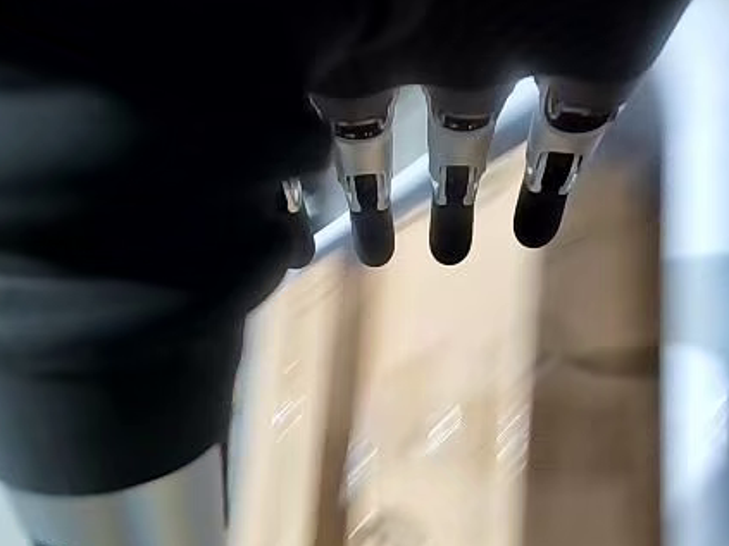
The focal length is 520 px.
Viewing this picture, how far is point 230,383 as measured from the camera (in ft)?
0.236

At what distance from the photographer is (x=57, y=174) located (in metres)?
0.054

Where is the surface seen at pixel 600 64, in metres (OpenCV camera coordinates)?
(0.035, -0.031, 0.078)

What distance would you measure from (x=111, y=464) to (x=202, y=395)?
13mm

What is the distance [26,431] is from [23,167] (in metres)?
0.029

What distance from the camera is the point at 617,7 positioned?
6.7cm

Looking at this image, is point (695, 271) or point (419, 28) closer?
point (419, 28)

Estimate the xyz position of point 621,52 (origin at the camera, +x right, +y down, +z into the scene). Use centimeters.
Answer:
(3.7, -3.1, 7.6)

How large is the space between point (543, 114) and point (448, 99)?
20mm

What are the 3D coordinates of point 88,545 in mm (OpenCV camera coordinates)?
(-36, 36, 68)

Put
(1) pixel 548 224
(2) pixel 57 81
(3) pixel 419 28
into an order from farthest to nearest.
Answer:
(1) pixel 548 224, (3) pixel 419 28, (2) pixel 57 81

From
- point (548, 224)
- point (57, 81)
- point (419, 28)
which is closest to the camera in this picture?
point (57, 81)

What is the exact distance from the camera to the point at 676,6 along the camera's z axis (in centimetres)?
7.2

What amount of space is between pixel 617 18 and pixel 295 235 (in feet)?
0.167

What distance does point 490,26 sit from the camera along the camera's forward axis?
0.072 meters

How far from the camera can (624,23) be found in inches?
2.78

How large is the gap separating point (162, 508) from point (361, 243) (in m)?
0.095

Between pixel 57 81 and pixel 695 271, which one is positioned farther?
pixel 695 271

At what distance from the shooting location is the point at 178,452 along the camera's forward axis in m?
0.066

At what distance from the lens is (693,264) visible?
15.3 cm

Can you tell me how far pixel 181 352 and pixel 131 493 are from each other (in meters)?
0.022

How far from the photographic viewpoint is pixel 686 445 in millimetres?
141
